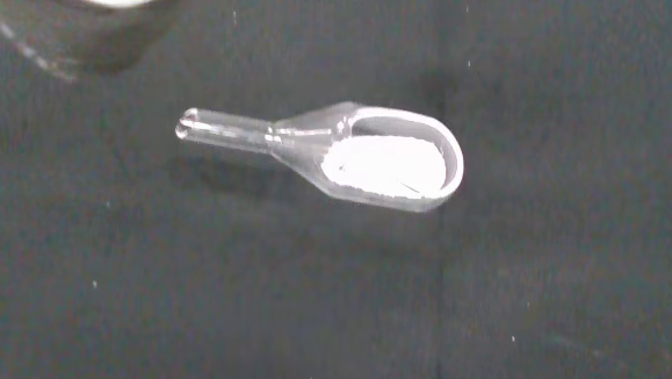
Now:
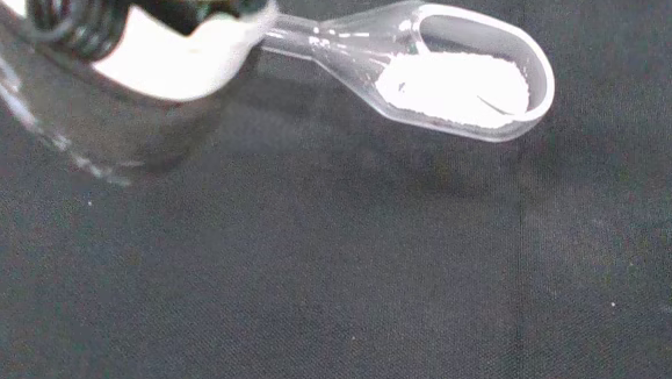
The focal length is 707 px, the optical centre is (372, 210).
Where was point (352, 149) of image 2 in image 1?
[304, 223]
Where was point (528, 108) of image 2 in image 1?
[444, 184]
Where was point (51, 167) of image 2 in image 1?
[62, 256]
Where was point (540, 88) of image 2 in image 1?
[452, 166]
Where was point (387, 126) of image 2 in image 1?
[331, 203]
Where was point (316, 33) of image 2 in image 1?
[270, 132]
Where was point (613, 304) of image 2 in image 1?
[513, 338]
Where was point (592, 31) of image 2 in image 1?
[497, 111]
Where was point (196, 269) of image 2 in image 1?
[183, 332]
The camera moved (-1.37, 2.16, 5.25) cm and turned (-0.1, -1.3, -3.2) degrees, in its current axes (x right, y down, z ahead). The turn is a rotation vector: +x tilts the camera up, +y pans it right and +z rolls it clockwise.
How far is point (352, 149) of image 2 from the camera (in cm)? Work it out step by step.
In image 1: (304, 223)
Lens distortion: small
With the camera's turn undone = (304, 223) rotated by (0.1, 1.3, 3.2) degrees = (320, 218)
Shift in y = 218 - 149 = 69 px
Pixels from centre = 218 - 210 = 8 px
Depth = (focal length * move down - pixels from centre * move ahead) / shift = (707 * 2.16 - 8 * 5.25) / 69 = (1527.12 - 42) / 69 = 1485.12 / 69 = 21.5 cm
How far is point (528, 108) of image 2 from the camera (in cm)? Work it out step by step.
In image 1: (444, 184)
Lens distortion: small
With the camera's turn undone = (444, 184) rotated by (0.1, 1.3, 3.2) degrees = (462, 187)
Shift in y = 187 - 108 = 79 px
Pixels from centre = 187 - 210 = -23 px
Depth = (focal length * move down - pixels from centre * move ahead) / shift = (707 * 2.16 - (-23) * 5.25) / 79 = (1527.12 - (-120.75)) / 79 = 1647.87 / 79 = 20.9 cm
